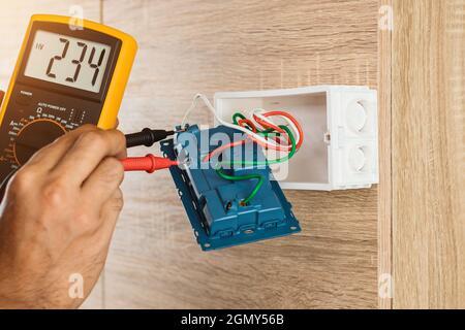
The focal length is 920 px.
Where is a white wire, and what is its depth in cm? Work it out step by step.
Location: (223, 122)
Endpoints: (190, 105), (281, 145)
Size in the image = √((281 - 190)² + (145 - 105)²) = 99 px
Actual size ≈ 7.6 cm
Depth = focal length · actual size / size in the image = 920 · 7.6 / 99 = 70.6 cm
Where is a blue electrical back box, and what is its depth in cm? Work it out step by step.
Location: (225, 194)
Endpoints: (176, 136), (272, 237)
Size in the image = √((272 - 176)² + (237 - 136)²) = 139 px
Actual size ≈ 10.0 cm
Depth = focal length · actual size / size in the image = 920 · 10.0 / 139 = 66.2 cm
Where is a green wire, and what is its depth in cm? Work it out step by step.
Location: (255, 162)
Endpoints: (242, 202), (286, 126)
Size in the image = √((286 - 242)² + (202 - 126)²) = 88 px
Actual size ≈ 6.4 cm
Depth = focal length · actual size / size in the image = 920 · 6.4 / 88 = 66.9 cm
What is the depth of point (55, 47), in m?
0.731
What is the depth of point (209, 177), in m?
0.669
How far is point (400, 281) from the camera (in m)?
0.673
